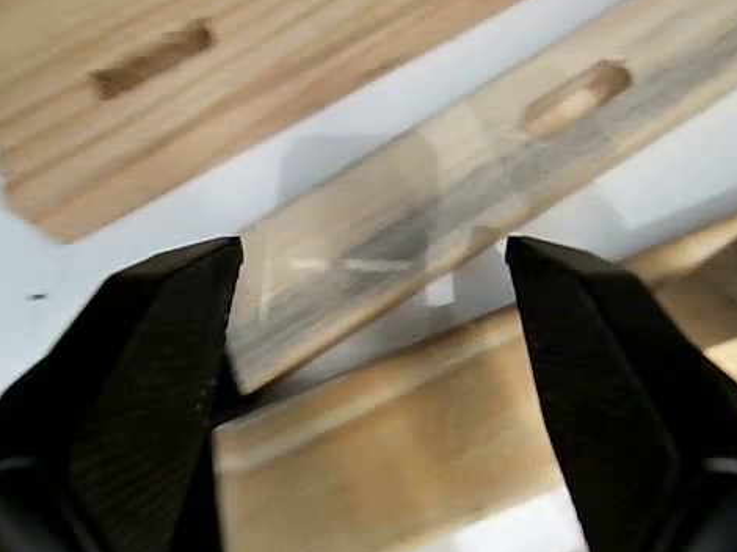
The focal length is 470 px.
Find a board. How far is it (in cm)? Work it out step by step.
Position in the image: (348, 250)
Opposite edges: (516, 69), (585, 182)
Size in pixels = sqrt((585 - 516)^2 + (182 - 69)^2) = 132 px
Actual size: about 3.6 cm
Distance from the camera = focal length * actual size / size in pixels = 470 * 3.6 / 132 = 12.8 cm
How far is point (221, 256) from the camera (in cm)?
9.4
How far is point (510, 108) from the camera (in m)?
0.125
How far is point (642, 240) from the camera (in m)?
0.123
